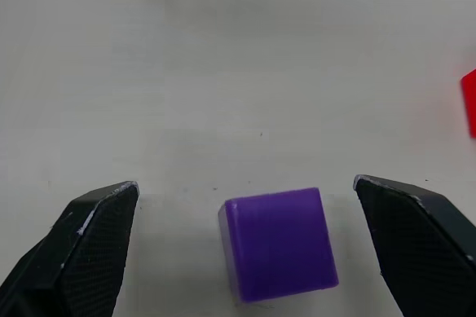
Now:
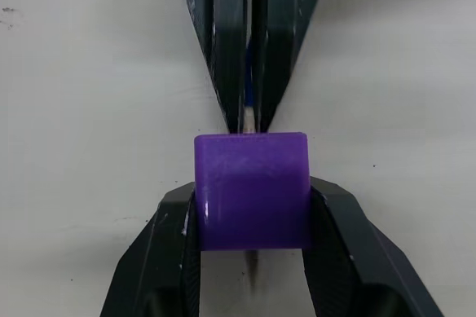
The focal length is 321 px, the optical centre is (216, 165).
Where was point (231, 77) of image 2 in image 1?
moved
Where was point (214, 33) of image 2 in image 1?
moved
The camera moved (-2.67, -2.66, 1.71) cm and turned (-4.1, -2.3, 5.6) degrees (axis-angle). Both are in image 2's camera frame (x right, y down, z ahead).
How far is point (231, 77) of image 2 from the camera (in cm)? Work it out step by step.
In image 1: it moved, so can't triangulate
Depth by eye ≈ 8.7 cm
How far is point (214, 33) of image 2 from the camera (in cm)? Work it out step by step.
In image 1: it moved, so can't triangulate
Depth by eye ≈ 8.3 cm
